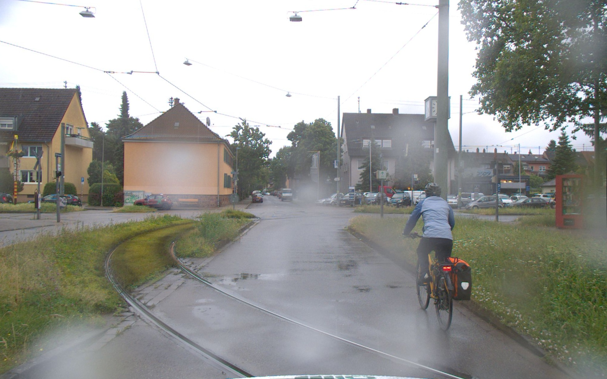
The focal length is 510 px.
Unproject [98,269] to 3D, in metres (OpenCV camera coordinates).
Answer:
(-3.91, 1.47, 9.52)

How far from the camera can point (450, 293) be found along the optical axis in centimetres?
582

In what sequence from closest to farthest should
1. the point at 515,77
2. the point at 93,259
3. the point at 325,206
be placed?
the point at 93,259, the point at 515,77, the point at 325,206

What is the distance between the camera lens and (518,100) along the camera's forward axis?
82.2 ft

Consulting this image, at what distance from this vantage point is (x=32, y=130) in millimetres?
57444

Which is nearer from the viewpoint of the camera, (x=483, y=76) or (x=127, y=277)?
(x=127, y=277)

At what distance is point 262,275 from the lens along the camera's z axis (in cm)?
957

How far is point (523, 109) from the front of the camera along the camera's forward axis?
80.4 ft

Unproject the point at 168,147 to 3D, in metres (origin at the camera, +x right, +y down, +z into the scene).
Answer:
(-14.75, -3.90, 53.94)

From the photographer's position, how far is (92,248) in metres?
12.4

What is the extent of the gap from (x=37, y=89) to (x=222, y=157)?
26565 millimetres

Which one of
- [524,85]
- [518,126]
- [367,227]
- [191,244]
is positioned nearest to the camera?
[191,244]

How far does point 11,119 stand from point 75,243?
53.5 m

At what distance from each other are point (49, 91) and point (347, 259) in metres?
61.4

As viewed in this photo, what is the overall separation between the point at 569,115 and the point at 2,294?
25.8 meters

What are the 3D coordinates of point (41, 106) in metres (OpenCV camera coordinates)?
(-31.65, -8.99, 60.49)

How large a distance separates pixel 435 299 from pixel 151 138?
51.6 metres

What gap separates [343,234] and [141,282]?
12292 millimetres

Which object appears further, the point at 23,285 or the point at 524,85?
the point at 524,85

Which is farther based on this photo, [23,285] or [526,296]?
[526,296]

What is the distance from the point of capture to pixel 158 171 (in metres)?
53.9

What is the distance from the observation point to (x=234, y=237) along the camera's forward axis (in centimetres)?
1578

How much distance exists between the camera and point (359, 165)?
75906 mm
